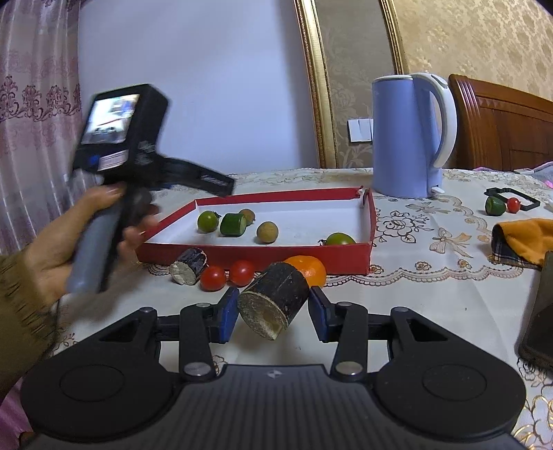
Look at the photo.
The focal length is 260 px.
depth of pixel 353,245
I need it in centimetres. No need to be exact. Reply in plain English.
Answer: The camera sees pixel 353,245 at a depth of 23 cm.
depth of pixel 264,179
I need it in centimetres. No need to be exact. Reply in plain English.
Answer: The camera sees pixel 264,179 at a depth of 72 cm.
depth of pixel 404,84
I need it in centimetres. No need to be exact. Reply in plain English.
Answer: The camera sees pixel 404,84 at a depth of 36 cm.
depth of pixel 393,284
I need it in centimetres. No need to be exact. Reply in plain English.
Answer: The camera sees pixel 393,284 at a depth of 22 cm.
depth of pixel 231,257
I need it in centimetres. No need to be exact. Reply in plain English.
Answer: The camera sees pixel 231,257 at a depth of 28 cm.
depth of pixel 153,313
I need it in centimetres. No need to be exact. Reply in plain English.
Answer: The camera sees pixel 153,313 at a depth of 9 cm.
